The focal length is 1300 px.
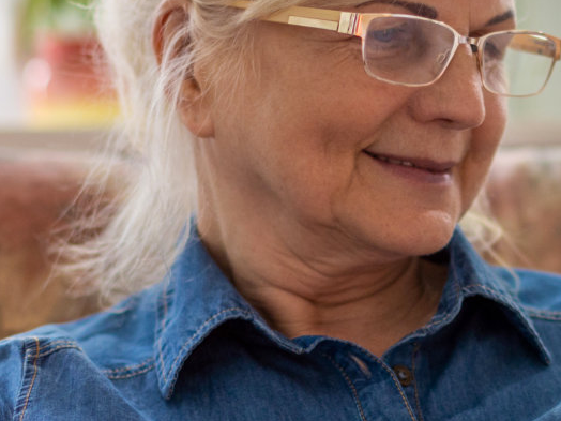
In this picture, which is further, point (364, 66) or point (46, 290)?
point (46, 290)

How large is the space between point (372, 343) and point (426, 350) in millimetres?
77

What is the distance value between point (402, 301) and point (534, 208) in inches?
10.9

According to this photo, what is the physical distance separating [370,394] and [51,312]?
415mm

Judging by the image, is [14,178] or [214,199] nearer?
[214,199]

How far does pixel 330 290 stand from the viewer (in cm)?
110

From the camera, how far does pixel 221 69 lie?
1015 millimetres

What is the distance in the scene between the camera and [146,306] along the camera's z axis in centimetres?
113

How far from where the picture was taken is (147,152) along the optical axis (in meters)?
1.18

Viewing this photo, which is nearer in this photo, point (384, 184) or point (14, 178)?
point (384, 184)

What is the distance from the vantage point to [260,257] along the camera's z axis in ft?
3.60

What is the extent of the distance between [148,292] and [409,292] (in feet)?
0.74

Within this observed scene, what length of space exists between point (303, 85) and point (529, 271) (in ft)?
1.06

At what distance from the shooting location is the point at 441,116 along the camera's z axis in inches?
37.9

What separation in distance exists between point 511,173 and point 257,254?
1.23 feet

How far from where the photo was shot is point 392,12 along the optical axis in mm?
939

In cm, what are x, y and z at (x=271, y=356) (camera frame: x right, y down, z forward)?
(-1, 11, 102)

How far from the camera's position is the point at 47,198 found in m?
1.33

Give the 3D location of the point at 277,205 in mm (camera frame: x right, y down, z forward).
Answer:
(-1, -4, 1069)

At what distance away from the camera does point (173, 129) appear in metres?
1.14

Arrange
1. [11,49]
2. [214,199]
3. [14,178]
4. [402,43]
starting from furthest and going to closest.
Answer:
[11,49], [14,178], [214,199], [402,43]

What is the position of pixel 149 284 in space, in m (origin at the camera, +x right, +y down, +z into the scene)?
(-0.12, 0.07, 1.24)

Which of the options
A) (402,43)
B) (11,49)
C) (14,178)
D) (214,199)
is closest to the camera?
(402,43)
